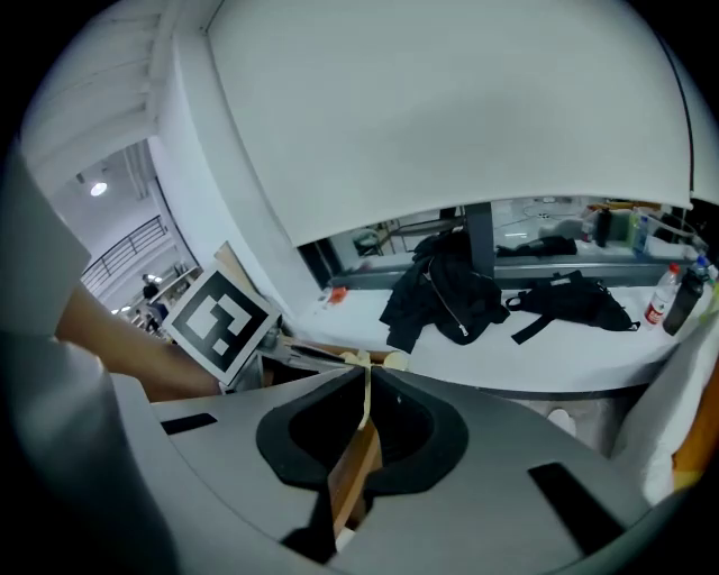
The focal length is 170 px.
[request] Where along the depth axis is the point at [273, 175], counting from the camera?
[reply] 65.1 cm.
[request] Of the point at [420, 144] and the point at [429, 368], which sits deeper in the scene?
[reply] The point at [429, 368].
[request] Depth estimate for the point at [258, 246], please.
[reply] 77.2 cm.
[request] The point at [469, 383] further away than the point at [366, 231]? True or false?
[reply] False.
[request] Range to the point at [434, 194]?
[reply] 43.7 cm.
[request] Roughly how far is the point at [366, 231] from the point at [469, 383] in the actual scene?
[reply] 145.3 cm.
